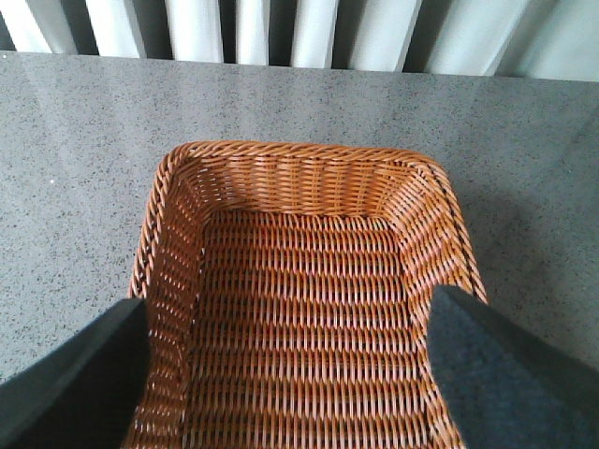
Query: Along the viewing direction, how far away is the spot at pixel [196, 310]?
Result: That's 35.5 centimeters.
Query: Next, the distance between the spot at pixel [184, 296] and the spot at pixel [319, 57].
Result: About 35.9 centimeters.
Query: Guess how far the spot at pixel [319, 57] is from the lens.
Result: Its depth is about 57.5 centimeters.
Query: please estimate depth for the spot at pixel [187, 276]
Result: About 35.9 centimeters from the camera.
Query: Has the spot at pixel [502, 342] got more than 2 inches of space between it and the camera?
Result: yes
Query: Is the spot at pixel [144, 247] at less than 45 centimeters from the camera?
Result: yes
